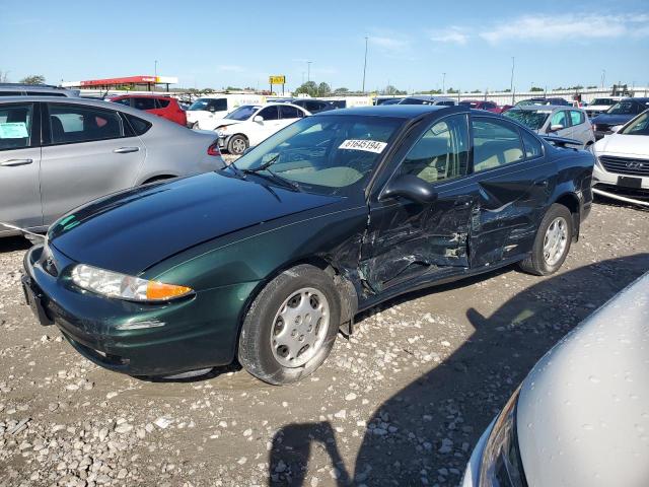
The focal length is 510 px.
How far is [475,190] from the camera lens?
12.5ft

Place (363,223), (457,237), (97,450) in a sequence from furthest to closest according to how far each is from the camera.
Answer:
(457,237) > (363,223) > (97,450)

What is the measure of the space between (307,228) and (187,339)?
35.3 inches

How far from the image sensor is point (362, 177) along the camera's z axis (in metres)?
3.32

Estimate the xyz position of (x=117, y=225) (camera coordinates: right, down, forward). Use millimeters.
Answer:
(-1195, -102, 2945)

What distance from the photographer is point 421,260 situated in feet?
11.8

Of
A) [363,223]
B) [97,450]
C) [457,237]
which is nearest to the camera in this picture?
[97,450]

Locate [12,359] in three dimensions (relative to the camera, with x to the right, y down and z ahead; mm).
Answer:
(-1986, 739, 3254)

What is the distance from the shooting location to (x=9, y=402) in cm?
282

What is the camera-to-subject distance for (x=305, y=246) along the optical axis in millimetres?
2891

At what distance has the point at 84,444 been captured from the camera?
8.23ft

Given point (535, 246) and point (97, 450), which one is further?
point (535, 246)

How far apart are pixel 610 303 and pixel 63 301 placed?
254 centimetres

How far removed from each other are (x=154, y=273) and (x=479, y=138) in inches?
107

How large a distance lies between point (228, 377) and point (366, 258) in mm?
1120

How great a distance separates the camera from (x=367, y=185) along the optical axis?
325 centimetres

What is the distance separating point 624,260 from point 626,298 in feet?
12.9

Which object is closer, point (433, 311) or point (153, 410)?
point (153, 410)

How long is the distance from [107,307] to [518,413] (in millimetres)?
1887

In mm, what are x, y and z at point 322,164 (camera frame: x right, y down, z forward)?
(-11, -555, 3607)

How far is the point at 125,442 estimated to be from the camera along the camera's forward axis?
8.28 ft

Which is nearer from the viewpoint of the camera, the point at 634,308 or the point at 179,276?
the point at 634,308

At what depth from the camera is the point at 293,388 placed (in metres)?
2.99
